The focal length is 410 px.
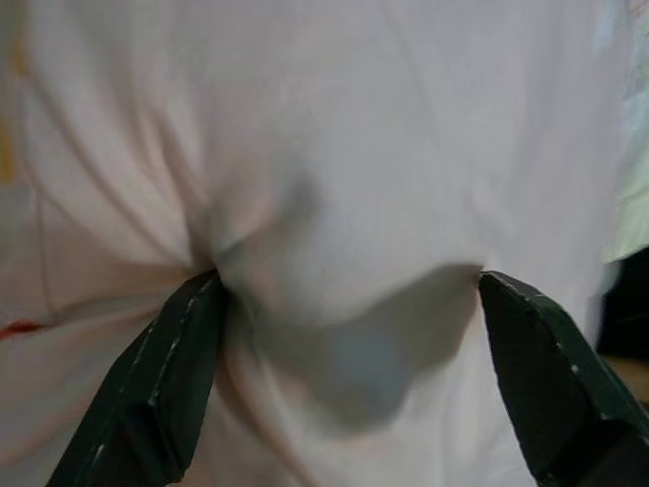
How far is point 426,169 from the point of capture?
0.096 meters

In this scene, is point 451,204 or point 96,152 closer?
point 96,152

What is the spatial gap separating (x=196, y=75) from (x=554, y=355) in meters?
0.086

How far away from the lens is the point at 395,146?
90 mm

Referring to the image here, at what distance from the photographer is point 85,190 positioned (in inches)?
3.22

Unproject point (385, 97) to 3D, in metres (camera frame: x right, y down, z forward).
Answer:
(0.012, -0.031, 0.088)

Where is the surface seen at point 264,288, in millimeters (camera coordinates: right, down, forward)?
(-14, 10, 88)

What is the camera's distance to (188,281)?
95 millimetres

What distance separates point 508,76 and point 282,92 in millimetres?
70

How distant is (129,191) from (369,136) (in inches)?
1.97

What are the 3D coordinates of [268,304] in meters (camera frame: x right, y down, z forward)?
(-0.013, 0.014, 0.090)

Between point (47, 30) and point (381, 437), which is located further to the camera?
point (381, 437)

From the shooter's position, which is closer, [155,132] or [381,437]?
[155,132]

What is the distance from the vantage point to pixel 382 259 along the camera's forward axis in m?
0.090

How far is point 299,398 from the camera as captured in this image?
95mm

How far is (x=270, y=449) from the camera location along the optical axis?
97 mm

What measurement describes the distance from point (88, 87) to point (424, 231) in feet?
0.248

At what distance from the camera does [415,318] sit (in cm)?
10.1

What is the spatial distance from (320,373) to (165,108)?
6.5 centimetres

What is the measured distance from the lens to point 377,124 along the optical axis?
87 millimetres

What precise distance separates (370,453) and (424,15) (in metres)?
0.105
